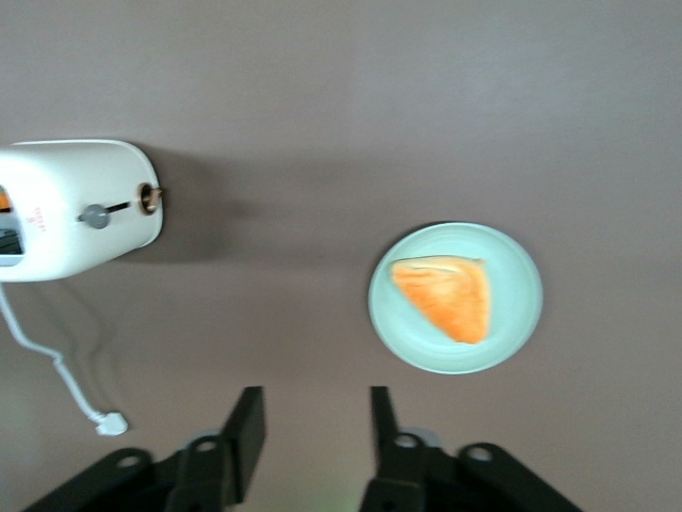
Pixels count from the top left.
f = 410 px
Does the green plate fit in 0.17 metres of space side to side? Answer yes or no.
No.

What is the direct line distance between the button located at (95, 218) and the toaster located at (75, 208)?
0.019 metres.

